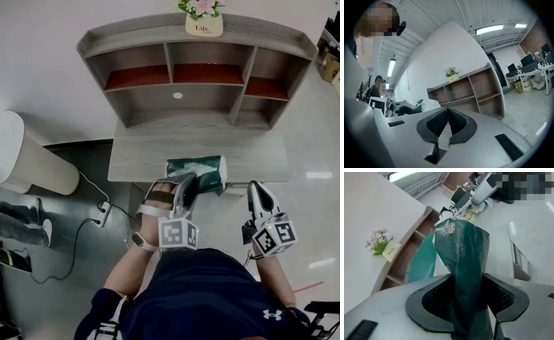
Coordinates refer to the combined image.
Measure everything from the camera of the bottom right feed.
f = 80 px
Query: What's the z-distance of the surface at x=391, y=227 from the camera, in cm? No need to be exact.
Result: It's roughly 53 centimetres from the lens.
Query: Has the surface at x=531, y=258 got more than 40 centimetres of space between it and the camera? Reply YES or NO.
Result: YES
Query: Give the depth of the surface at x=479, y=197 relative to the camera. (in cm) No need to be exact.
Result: Approximately 12 centimetres.
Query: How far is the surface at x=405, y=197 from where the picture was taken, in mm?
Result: Depth: 605 millimetres.
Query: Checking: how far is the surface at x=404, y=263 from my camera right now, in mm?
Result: 549 millimetres.
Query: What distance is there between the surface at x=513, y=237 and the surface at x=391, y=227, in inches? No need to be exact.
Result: approx 69 inches
